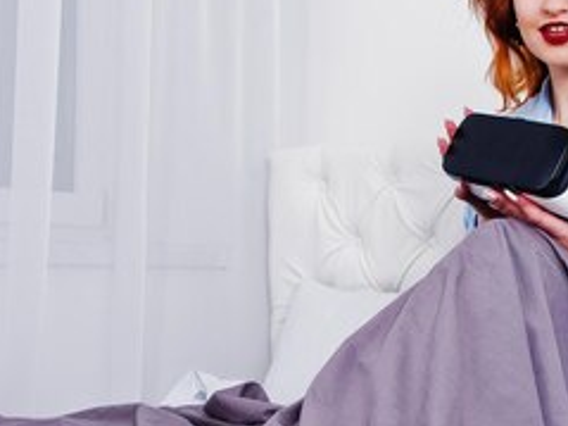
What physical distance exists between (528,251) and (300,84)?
1.51 m

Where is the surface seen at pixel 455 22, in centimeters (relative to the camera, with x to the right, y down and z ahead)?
(33, -37, 260)

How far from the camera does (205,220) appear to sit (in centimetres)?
252

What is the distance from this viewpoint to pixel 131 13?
2.34m

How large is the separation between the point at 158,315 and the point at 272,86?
533 mm

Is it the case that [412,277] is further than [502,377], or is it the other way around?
[412,277]

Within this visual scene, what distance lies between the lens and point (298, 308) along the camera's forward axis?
2378 millimetres

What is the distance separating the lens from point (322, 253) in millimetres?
2522

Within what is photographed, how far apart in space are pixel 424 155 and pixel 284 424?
1.24 m

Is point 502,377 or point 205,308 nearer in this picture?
point 502,377

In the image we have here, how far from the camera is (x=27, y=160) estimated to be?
7.00 feet

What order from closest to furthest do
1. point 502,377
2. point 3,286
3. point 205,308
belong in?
point 502,377 → point 3,286 → point 205,308

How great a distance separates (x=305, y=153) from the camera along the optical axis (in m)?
2.55

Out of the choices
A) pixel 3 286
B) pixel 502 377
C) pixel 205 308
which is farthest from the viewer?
pixel 205 308

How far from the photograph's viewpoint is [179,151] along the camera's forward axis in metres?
2.48

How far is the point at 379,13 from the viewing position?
273 cm

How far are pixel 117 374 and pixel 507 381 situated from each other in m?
1.19

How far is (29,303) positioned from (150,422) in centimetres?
50

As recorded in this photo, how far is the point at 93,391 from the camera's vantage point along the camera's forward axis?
7.45 ft

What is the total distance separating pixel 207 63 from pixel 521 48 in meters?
0.71

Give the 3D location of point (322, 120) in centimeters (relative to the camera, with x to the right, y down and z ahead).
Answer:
(8, -20, 283)

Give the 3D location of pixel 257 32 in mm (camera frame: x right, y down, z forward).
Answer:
(-51, -356, 2663)

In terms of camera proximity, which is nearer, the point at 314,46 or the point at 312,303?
the point at 312,303
